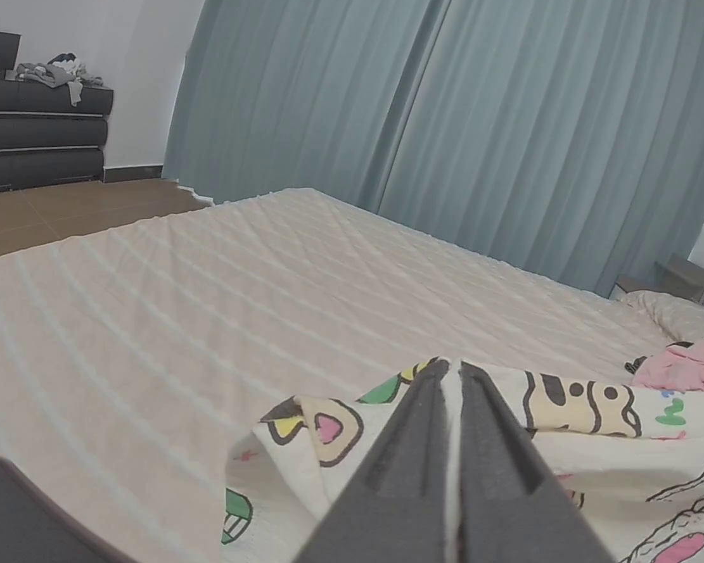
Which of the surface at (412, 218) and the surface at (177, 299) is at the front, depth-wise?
The surface at (177, 299).
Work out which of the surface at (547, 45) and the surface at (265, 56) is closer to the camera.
The surface at (547, 45).
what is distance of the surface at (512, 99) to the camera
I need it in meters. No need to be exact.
1.2 meters.
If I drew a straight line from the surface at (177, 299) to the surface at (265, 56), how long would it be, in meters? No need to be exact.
1.6 meters.
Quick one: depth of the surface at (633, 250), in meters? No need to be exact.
1.3 meters.
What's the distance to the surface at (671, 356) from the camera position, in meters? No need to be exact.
0.6 meters.
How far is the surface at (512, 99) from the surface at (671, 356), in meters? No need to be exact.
1.3 meters.
